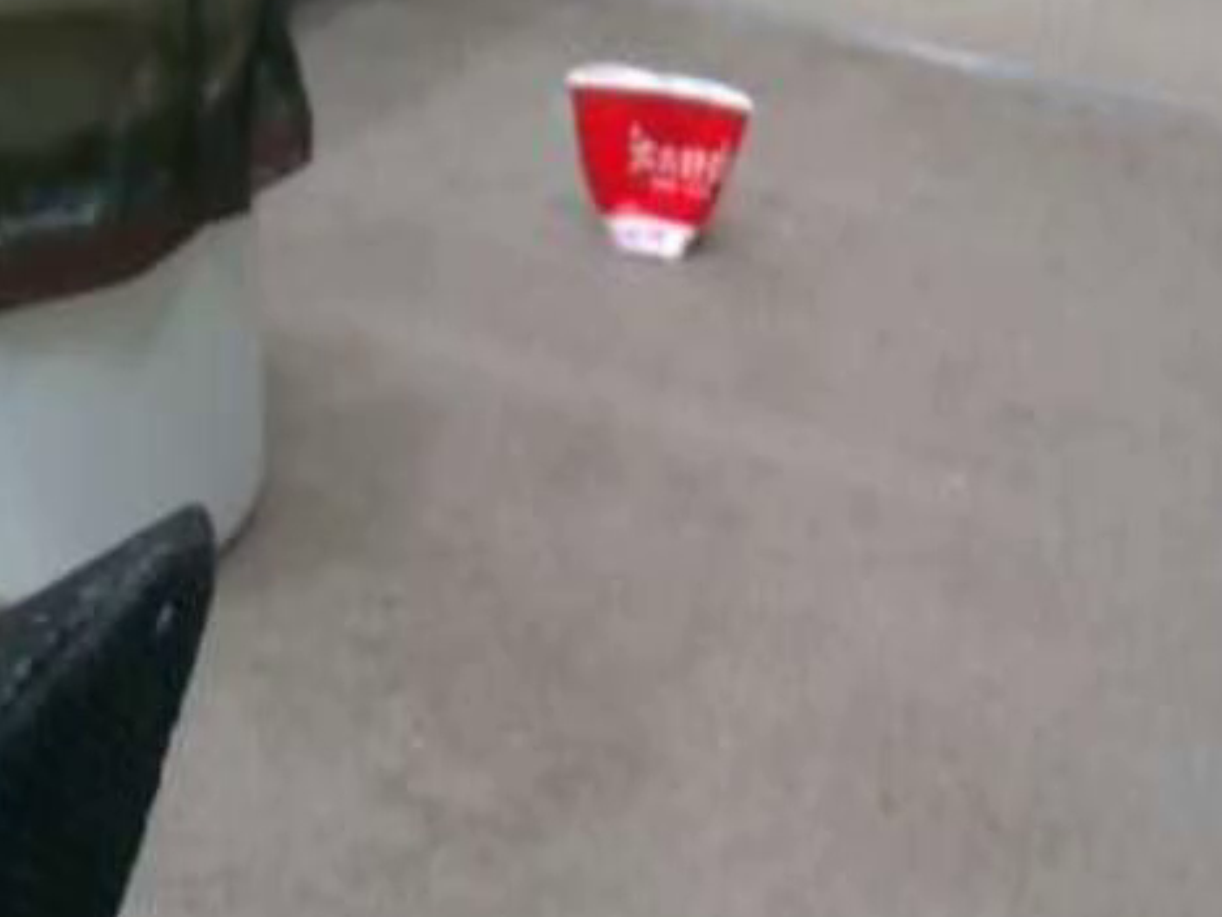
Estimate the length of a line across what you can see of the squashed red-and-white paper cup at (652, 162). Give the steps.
Real size ≈ 12.3 cm
Endpoints: (580, 151), (727, 175)
Size in the image = √((727 - 580)² + (175 - 151)²) = 149 px
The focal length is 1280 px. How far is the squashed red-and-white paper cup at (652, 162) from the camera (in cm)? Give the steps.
Distance from the camera = focal length · real size / size in the image = 1280 · 12.3 / 149 = 105.7 cm
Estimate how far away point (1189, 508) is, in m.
0.774
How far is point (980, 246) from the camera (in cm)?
106.7
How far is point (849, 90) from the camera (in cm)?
145.3
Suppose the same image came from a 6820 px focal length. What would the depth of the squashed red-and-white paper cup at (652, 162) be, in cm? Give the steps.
Distance from the camera = focal length · real size / size in the image = 6820 · 12.3 / 149 = 563.0 cm
